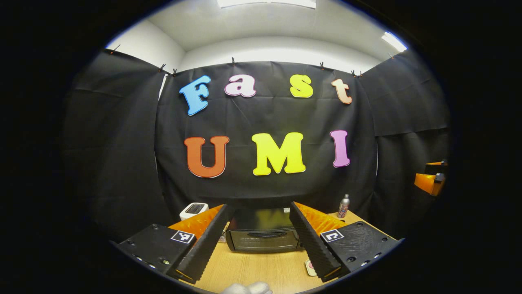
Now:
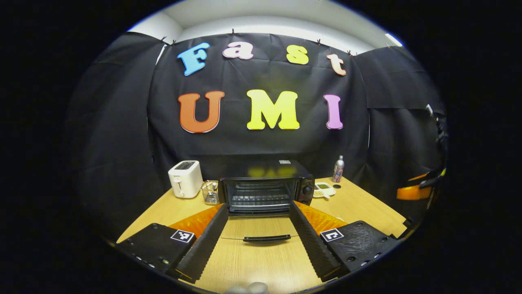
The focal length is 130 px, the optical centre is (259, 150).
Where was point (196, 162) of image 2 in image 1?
[206, 205]
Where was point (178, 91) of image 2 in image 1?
[183, 132]
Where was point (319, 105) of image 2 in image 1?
[325, 144]
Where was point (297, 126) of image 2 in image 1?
[303, 169]
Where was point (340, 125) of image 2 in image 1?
[347, 162]
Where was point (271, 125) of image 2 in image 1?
[277, 171]
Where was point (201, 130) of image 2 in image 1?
[209, 175]
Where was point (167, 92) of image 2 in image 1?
[173, 132]
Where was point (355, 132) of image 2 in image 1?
[362, 165]
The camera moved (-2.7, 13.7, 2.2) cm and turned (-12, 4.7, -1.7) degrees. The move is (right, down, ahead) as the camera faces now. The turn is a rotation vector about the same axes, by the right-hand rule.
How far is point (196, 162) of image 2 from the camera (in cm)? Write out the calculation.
In image 1: (206, 205)
Lens distortion: too large to triangulate
Estimated depth ~ 62.2 cm
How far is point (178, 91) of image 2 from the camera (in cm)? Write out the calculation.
In image 1: (183, 132)
Lens distortion: too large to triangulate
Estimated depth ~ 63.9 cm
